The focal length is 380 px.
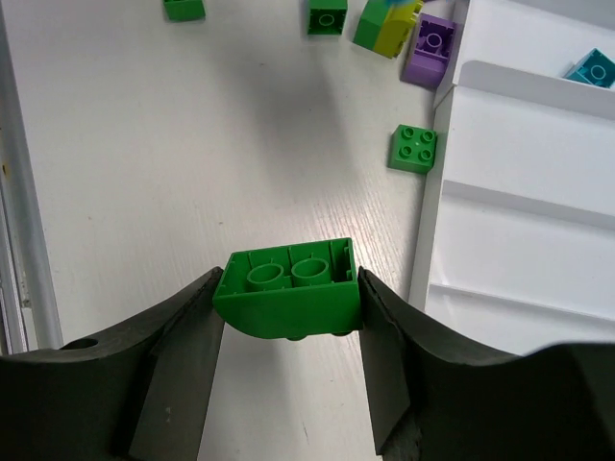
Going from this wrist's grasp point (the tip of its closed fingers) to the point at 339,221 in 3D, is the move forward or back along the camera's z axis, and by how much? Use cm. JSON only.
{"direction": "forward", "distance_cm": 15.8}

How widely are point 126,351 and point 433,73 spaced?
32.7cm

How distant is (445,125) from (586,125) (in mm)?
148

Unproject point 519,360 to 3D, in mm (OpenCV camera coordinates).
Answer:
(23, 14, 41)

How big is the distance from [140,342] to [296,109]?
27.8cm

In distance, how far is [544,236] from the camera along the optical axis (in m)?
0.314

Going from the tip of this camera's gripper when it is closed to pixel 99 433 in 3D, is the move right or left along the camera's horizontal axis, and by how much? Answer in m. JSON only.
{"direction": "left", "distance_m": 0.029}

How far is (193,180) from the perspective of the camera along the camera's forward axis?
0.305 meters

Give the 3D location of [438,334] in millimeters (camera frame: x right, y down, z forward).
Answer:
(29, 22, 84)

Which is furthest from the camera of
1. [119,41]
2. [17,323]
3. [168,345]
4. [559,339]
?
[119,41]

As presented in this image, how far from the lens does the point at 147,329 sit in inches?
3.40

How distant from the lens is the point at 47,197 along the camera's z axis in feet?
0.967

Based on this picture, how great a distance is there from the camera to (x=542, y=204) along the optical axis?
30.7cm

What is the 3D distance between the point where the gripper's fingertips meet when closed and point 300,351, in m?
0.155

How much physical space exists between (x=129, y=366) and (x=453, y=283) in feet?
0.913

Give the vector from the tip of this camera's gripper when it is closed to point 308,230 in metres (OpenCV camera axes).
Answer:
(0.007, -0.021, 0.155)

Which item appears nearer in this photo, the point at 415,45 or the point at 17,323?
the point at 17,323

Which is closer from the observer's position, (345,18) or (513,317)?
(513,317)

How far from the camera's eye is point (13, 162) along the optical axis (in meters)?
0.299

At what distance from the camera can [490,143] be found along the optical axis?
32.4 centimetres

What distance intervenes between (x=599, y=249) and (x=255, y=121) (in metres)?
0.311

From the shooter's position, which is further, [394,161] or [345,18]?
[345,18]

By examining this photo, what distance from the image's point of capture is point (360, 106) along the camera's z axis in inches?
12.83

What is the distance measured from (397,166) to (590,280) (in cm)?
18.7

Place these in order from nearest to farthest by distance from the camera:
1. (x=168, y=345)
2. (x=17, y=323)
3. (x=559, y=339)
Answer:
(x=168, y=345) → (x=17, y=323) → (x=559, y=339)

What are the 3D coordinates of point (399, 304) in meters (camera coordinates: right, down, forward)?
(0.026, 0.019, 0.106)

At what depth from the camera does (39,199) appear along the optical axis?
29.4 centimetres
